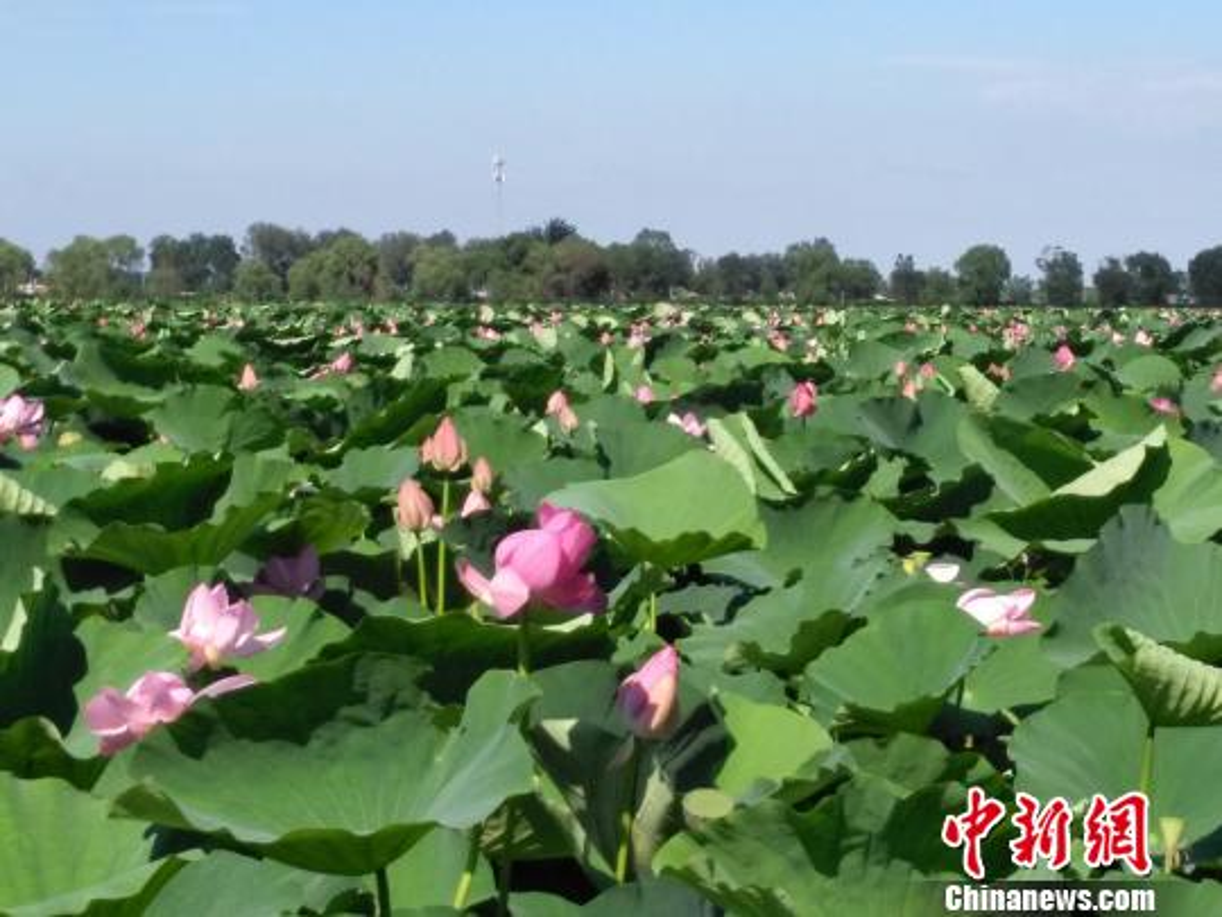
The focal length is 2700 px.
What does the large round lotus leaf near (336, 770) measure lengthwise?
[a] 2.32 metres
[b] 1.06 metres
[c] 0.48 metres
c

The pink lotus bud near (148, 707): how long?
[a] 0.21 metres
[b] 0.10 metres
a

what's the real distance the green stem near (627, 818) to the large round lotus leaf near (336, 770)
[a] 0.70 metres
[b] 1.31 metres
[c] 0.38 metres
c

